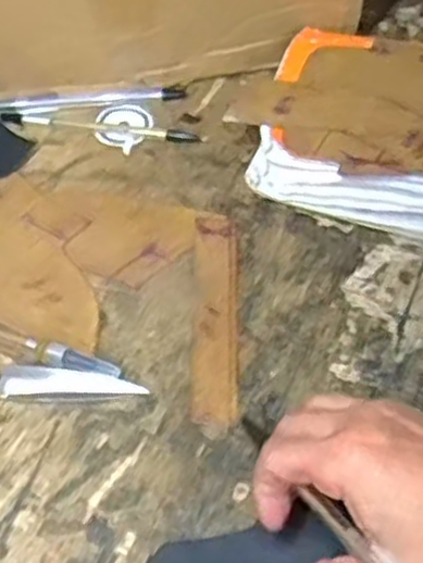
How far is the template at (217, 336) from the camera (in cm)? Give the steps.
Endpoints: (214, 214), (214, 432)
Actual span ≈ 12.3 cm
Span in the image = 432 − 214 = 218 px
Focal length ≈ 810 px
Distance from the camera = focal length × actual span / span in the image = 810 × 12.3 / 218 = 45.7 cm
